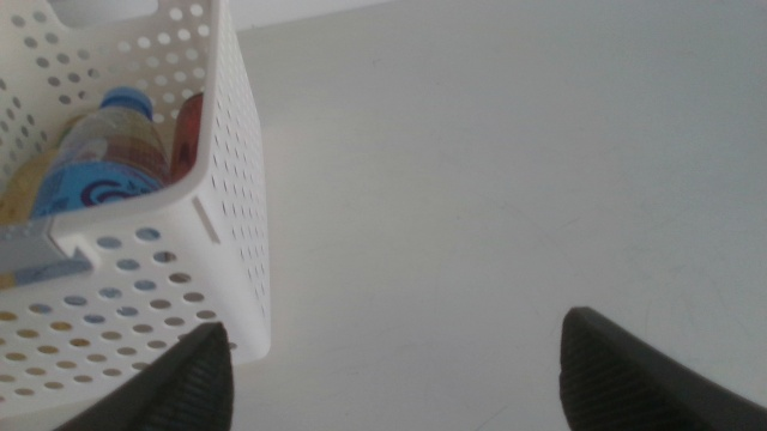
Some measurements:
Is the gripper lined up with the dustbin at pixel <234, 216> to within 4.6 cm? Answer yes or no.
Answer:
no
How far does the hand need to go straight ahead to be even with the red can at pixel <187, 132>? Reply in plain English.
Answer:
That'd be 27.5 cm.
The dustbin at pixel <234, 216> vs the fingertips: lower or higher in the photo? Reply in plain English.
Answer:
The dustbin at pixel <234, 216> is higher in the photo.
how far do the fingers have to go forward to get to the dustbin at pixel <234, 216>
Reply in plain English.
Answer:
The dustbin at pixel <234, 216> is 14.3 cm ahead.
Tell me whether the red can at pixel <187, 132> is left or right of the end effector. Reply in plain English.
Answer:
The answer is left.
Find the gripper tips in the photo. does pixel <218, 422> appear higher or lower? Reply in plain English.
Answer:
In the photo, pixel <218, 422> appears lower than the gripper tips.
